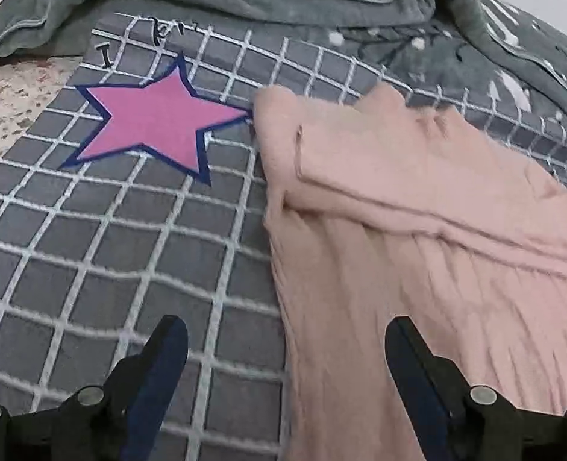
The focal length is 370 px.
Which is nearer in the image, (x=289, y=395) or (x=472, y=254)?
(x=289, y=395)

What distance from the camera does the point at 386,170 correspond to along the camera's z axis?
0.294 m

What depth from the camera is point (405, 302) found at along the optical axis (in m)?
0.215

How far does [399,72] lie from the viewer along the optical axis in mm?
429

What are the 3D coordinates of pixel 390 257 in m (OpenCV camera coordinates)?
(0.072, 0.018, 0.243)

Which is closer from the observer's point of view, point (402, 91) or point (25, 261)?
point (25, 261)

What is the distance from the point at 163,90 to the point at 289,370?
28.8cm

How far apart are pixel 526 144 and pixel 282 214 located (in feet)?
1.348

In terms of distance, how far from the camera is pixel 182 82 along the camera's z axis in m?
0.352

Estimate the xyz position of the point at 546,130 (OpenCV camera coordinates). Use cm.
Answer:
(37.3, -14.1, 41.6)

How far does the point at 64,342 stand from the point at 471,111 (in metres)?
0.498

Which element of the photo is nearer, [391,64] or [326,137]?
[326,137]

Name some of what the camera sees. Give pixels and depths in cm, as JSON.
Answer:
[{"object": "pink star", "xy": [157, 122], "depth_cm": 30.5}]

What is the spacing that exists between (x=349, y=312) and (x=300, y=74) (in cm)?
29.2

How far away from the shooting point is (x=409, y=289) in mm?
224

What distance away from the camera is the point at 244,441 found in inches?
6.05

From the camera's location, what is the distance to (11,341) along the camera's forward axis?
6.10 inches

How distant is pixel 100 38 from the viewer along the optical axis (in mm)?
326
